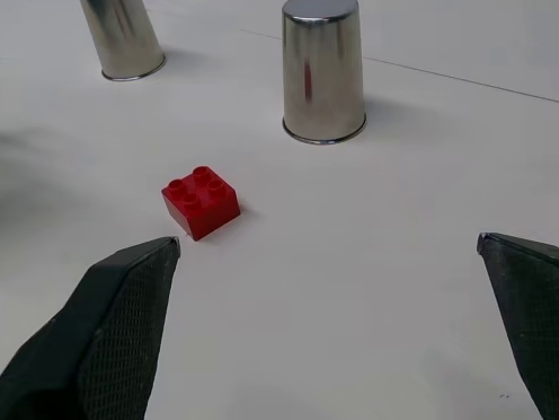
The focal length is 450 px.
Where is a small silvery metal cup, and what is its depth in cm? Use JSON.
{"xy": [131, 54], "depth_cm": 36.2}
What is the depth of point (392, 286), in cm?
19.4
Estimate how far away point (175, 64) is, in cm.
38.5
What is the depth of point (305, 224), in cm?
23.2
